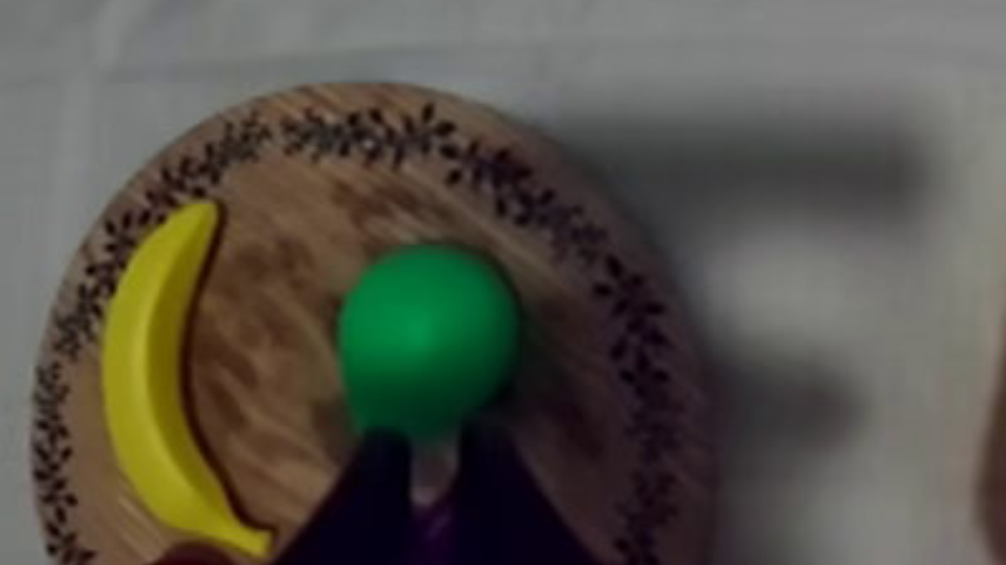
the board at [351, 134] camera range (mm): 398
true width of the pear at [427, 339] (mm): 64
est. distance the pear at [427, 339] to the board at [351, 134] (mm): 108
